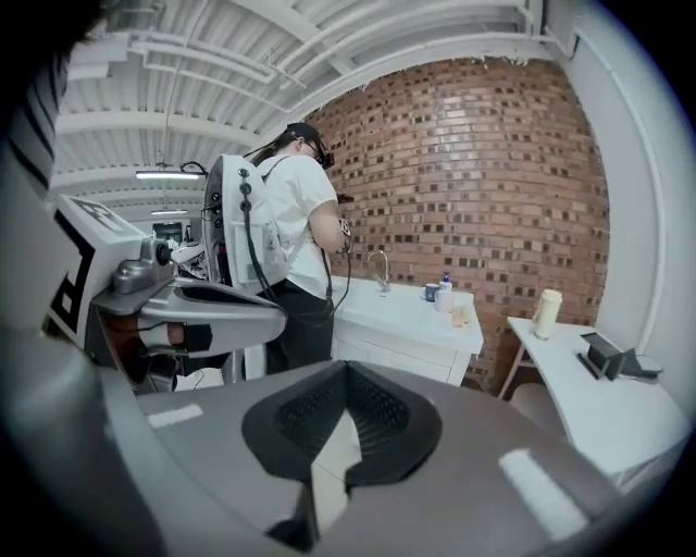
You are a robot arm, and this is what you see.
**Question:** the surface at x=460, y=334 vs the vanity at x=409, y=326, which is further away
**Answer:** the vanity at x=409, y=326

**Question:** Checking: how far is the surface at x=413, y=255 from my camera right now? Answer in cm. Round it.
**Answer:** 92cm

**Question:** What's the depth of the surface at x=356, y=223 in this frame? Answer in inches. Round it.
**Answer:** 44in

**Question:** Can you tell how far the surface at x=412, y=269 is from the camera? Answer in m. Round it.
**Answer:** 0.94m

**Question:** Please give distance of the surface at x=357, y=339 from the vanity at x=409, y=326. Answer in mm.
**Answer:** 267mm

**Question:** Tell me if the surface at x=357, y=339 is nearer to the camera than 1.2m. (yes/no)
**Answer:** yes

